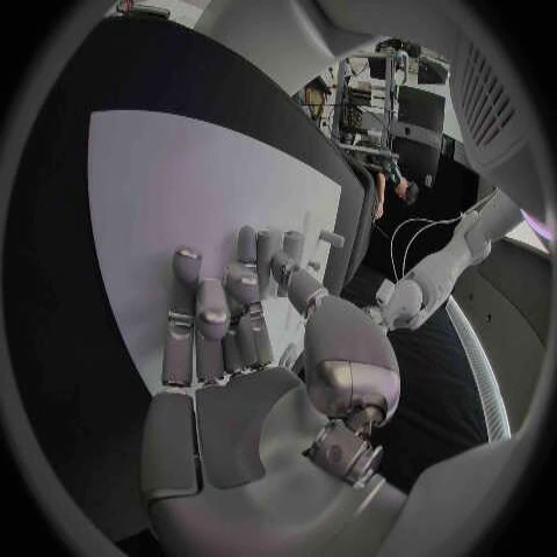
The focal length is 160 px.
### If you stretched a string from the surface at <316, 239> straight to the surface at <158, 368>, how long would it be?
0.261 metres

### Which is the closer of the two, the surface at <158, 368> or the surface at <316, 239>?
The surface at <158, 368>

### Do you think the surface at <160, 344> or the surface at <299, 171> is closer to the camera?
The surface at <160, 344>

### How much distance lies between the surface at <160, 344> and the surface at <140, 306>, point to point?
0.032 metres

### How far does the surface at <309, 144> lie from the point of view of this shot?
0.176 metres

